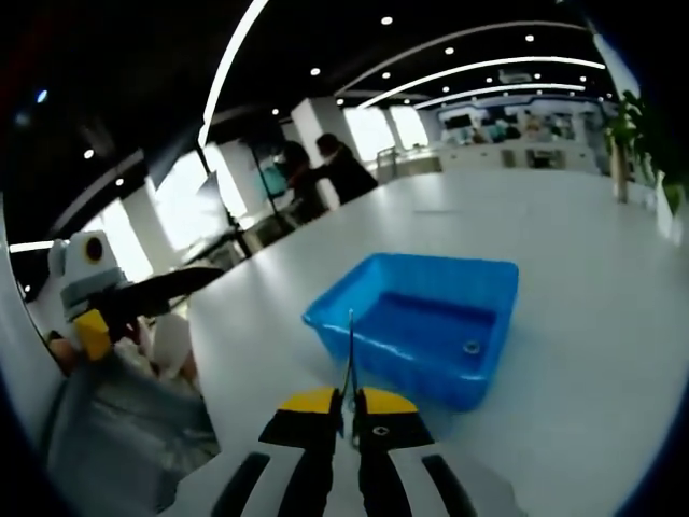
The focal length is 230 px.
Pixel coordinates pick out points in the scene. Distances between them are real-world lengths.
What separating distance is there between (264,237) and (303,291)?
2422mm

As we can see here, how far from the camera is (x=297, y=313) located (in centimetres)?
32.1

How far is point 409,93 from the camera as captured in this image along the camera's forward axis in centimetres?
392.7

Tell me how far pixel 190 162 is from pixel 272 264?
387.6cm

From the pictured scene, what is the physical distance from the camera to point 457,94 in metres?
3.496

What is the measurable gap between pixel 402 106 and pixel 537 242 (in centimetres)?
588.1

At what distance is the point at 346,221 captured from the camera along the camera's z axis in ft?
2.259

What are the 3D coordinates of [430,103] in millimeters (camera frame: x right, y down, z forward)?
(2046, -4239, 4150)

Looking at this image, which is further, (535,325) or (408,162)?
(408,162)

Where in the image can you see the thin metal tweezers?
(351,345)

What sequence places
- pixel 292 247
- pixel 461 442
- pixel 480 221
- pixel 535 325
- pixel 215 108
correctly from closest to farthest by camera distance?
pixel 461 442 < pixel 535 325 < pixel 480 221 < pixel 292 247 < pixel 215 108

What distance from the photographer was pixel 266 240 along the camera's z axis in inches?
101.94

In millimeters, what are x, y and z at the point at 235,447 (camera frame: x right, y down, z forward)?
(-103, 158, 149)

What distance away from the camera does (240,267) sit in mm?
696

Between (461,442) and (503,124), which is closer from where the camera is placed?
(461,442)

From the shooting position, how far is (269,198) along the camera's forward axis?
70.58 inches

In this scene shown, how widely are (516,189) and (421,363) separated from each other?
616mm

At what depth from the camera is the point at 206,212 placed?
845mm
